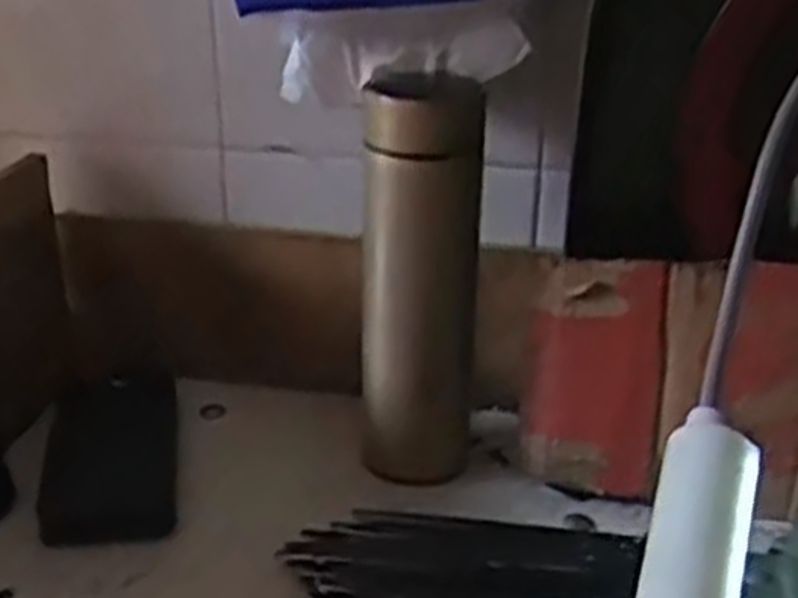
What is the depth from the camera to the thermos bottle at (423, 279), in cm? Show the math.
Edges: (425, 73), (420, 485)
Real size parallel to the image plane ≈ 23.0 cm
Size in the image = √((425 − 420)² + (485 − 73)²) = 412 px
Focal length ≈ 1150 px
Distance from the camera = focal length × real size / size in the image = 1150 × 23.0 / 412 = 64.2 cm
